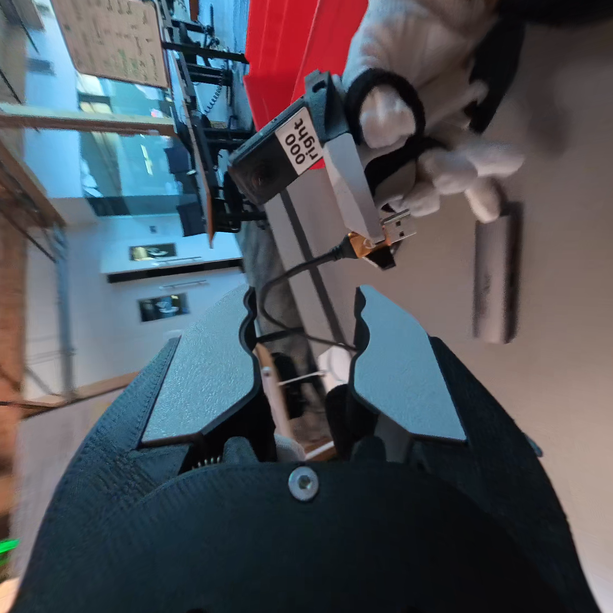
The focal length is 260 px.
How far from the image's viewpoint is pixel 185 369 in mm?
79

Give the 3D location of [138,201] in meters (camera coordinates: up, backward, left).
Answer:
(1.995, -4.893, 3.204)

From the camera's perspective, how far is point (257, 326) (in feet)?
16.018

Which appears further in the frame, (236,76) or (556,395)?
(236,76)

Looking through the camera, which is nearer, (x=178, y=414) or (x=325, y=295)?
(x=178, y=414)

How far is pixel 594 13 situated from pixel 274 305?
11.903ft

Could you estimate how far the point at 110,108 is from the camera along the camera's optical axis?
451.9 centimetres

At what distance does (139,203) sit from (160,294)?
185.8 centimetres

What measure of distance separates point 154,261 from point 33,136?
3.006m

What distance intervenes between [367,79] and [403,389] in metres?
0.141

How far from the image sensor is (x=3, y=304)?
11.245 ft

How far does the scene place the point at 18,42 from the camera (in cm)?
447.7

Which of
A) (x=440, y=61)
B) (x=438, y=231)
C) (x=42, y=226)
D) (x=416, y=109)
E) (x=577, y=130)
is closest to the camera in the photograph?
(x=416, y=109)

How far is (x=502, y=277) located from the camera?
0.216m

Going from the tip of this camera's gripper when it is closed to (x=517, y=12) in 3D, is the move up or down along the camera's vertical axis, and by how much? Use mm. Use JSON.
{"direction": "up", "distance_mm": 187}

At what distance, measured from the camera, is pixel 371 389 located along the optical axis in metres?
0.072

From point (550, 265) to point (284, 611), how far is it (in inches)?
10.10

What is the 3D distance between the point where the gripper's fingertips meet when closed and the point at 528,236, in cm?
19.3

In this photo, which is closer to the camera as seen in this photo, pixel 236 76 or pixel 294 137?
pixel 294 137

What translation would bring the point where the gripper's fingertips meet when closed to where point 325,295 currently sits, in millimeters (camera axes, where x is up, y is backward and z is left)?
(15, -409, -41)

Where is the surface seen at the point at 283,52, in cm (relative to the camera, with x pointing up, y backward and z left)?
(42.2, -42.8, 3.9)

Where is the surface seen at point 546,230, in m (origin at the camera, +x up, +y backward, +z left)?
(0.057, -0.194, -0.180)

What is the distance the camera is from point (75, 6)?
0.880m

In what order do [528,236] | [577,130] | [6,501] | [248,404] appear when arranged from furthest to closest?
1. [6,501]
2. [528,236]
3. [577,130]
4. [248,404]

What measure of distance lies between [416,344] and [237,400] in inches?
2.37

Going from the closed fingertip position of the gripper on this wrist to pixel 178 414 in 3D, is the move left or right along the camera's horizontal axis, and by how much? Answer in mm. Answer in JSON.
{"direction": "left", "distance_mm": 32}

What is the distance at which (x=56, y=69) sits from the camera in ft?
15.476
